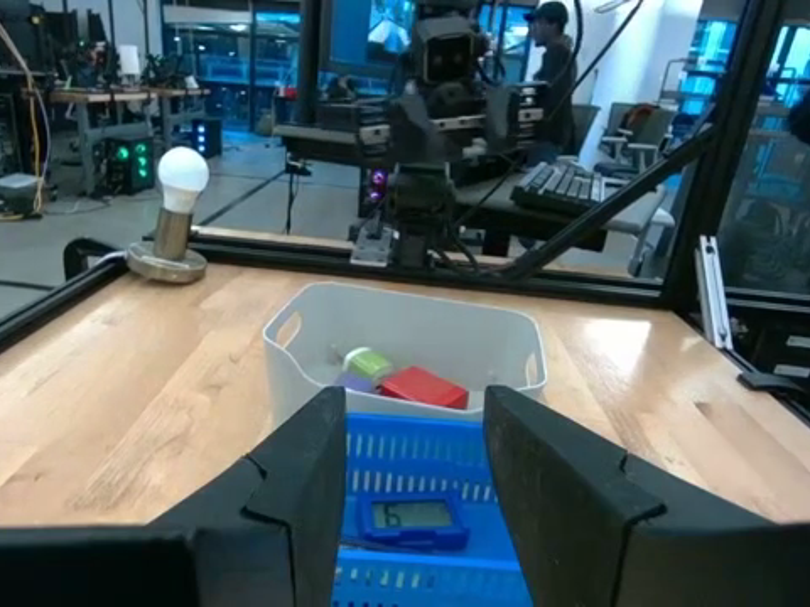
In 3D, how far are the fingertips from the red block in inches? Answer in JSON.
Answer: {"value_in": 12.7}
